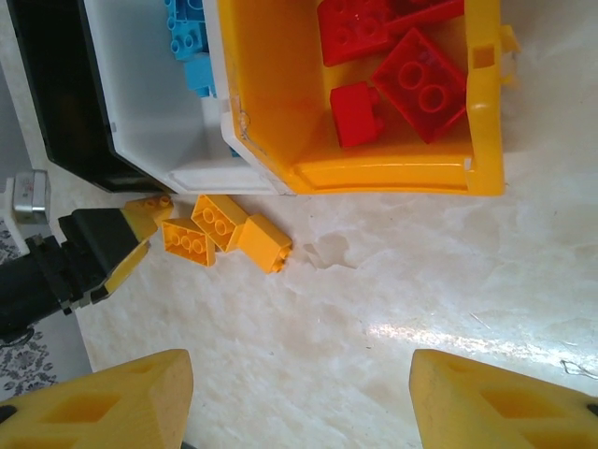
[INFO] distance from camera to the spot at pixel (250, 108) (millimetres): 188
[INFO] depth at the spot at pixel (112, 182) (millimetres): 352
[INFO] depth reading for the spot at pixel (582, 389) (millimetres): 199
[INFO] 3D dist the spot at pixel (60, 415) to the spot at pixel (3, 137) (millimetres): 702
